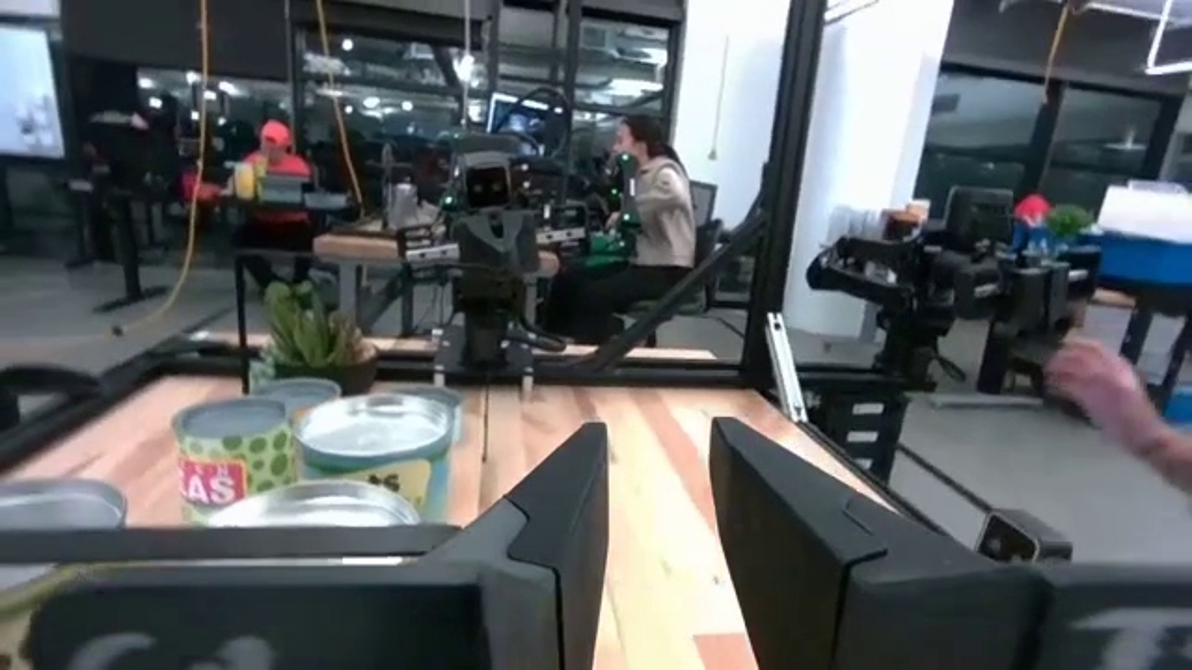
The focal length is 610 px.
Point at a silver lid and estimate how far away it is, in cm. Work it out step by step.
Location: (311, 503)
Edge pixels: (235, 503), (408, 503)
Apparent size = 408 - 235 = 173 px
Actual size ≈ 5.5 cm
Depth = focal length * actual size / apparent size = 610 * 5.5 / 173 = 19.4 cm
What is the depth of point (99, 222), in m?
3.990
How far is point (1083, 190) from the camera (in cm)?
440.2
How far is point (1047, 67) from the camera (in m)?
4.177
